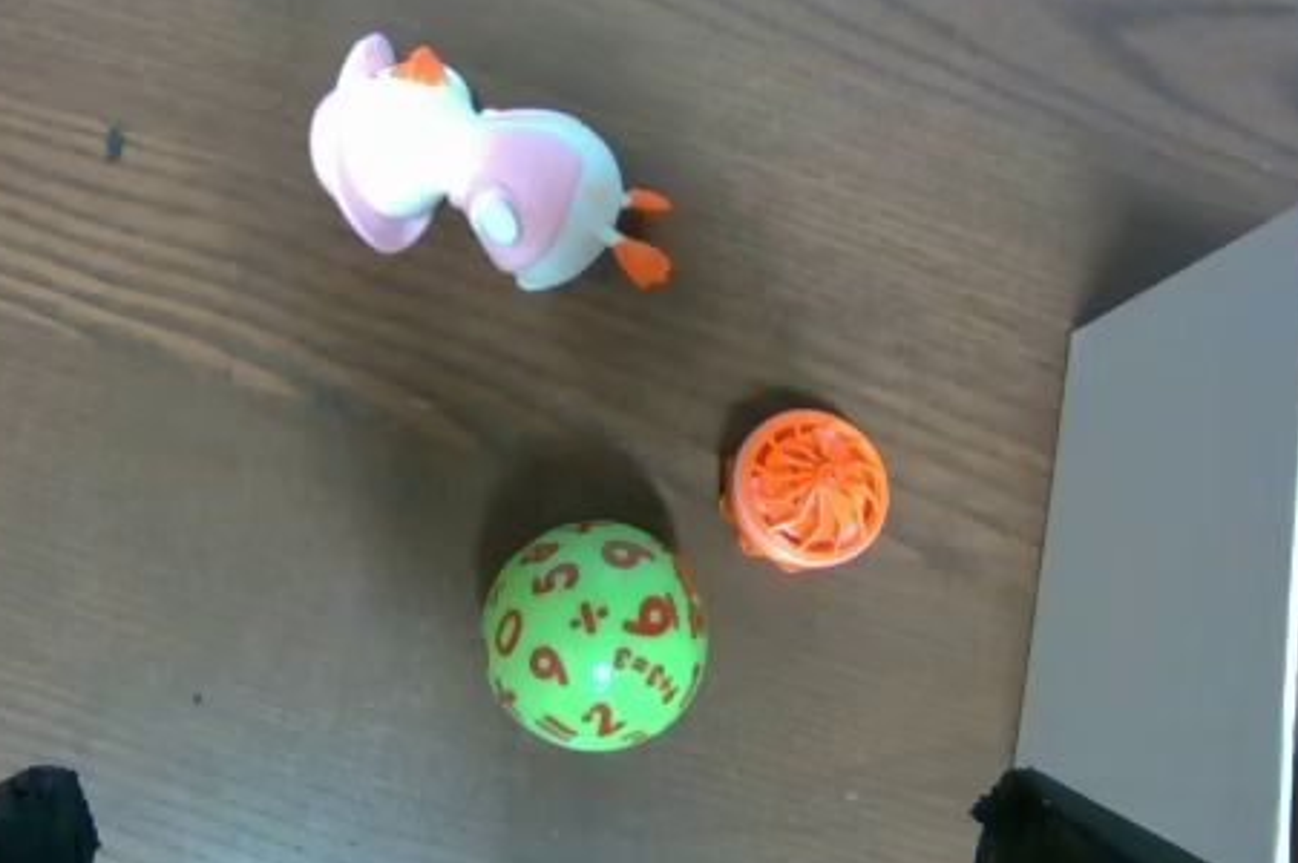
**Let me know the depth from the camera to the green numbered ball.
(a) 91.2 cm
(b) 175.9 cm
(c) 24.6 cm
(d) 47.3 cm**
c

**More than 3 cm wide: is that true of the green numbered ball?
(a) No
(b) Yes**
b

